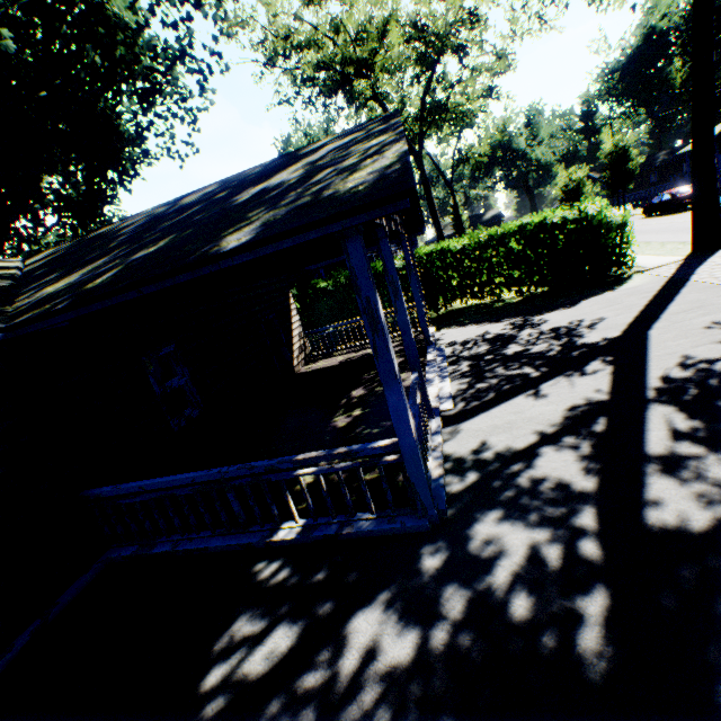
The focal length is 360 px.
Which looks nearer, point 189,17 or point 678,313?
point 678,313

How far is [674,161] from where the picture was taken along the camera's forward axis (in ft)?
208

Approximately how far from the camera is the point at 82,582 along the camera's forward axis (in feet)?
16.3

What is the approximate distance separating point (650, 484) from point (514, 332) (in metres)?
7.09

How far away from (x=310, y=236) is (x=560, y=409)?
5.13m

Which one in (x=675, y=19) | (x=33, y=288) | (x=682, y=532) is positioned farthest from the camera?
(x=675, y=19)

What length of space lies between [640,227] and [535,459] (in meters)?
28.8

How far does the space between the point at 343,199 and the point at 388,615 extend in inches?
151

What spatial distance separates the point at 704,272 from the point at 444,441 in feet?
35.8

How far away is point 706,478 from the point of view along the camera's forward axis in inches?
152

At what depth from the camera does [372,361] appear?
1170cm

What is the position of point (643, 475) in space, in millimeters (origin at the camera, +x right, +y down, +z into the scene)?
(3260, 1329, 4148)

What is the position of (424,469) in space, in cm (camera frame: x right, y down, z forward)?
(73, 124, 412)

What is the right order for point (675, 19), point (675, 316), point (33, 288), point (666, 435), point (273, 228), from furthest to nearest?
point (675, 19) → point (675, 316) → point (33, 288) → point (666, 435) → point (273, 228)

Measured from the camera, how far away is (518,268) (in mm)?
13891

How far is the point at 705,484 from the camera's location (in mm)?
3797

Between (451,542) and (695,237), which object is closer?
(451,542)

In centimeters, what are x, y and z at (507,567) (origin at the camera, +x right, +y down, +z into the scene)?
(145, 204, 355)

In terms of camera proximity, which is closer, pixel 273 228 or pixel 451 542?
pixel 273 228

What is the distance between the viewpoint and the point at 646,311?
30.1ft

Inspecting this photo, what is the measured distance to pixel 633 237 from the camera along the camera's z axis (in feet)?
41.8

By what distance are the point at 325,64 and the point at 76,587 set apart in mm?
30377

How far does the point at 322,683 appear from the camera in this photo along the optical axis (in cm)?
303
